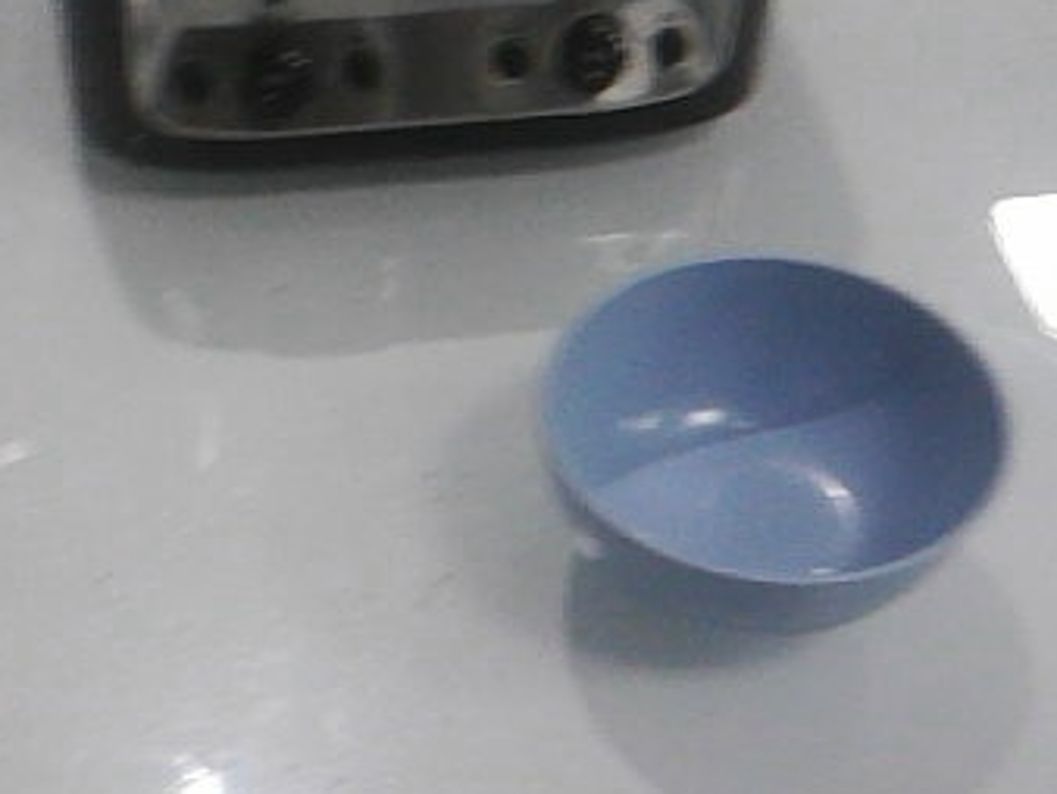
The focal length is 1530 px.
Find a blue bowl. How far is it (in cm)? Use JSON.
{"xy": [770, 429], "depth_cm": 50.0}
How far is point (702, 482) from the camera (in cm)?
49.3
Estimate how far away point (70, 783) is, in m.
0.42
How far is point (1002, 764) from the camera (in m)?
0.43
